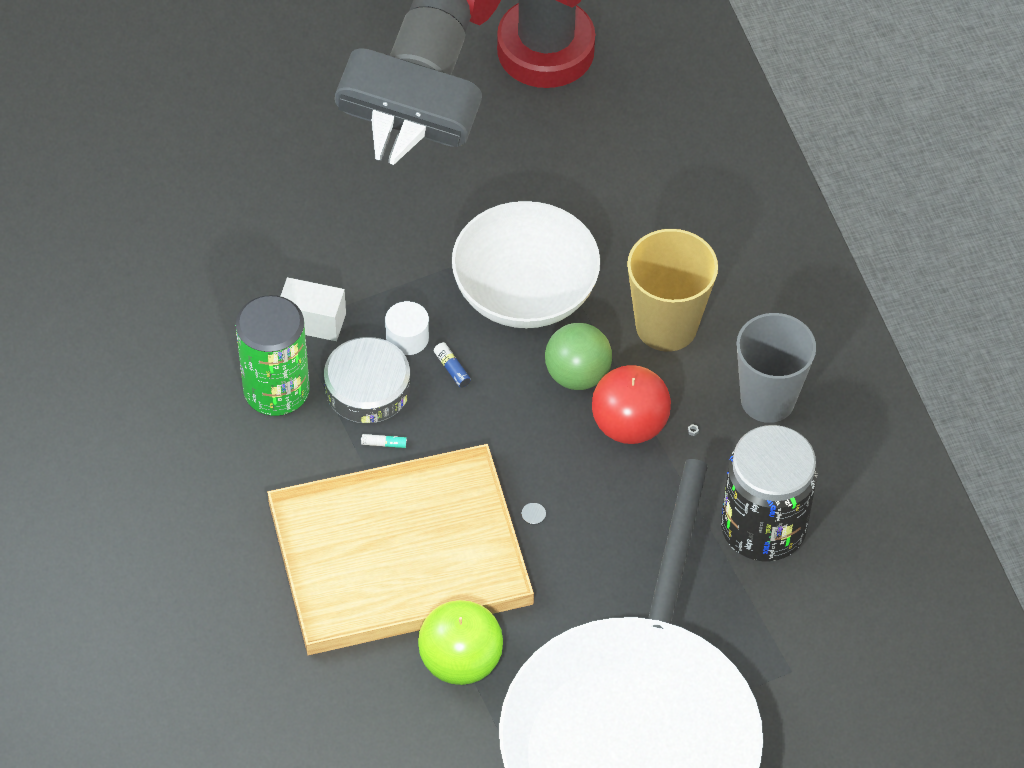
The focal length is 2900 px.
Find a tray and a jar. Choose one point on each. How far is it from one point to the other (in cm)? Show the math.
Tray: at (397, 547), depth ≈ 279.3 cm
Jar: at (769, 493), depth ≈ 269.1 cm
Offset across the image ≈ 35.3 cm
Depth offset = 279.3 - 269.1 = 10.2 cm
Straight-line distance = sqrt(offset across the image^2 + depth offset^2) = sqrt(35.3^2 + 10.2^2) = 36.7 cm
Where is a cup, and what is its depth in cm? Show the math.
Location: (670, 286)
Edge pixels: (673, 229), (673, 350)
Apparent size = 350 - 229 = 121 px
Physical size ≈ 12.4 cm
Depth = focal length * physical size / apparent size = 2900 * 12.4 / 121 = 297.2 cm
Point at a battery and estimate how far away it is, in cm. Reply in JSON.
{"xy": [452, 365], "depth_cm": 289.7}
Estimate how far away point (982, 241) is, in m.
4.048
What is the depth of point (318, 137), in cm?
307.2
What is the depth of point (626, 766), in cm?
266.7
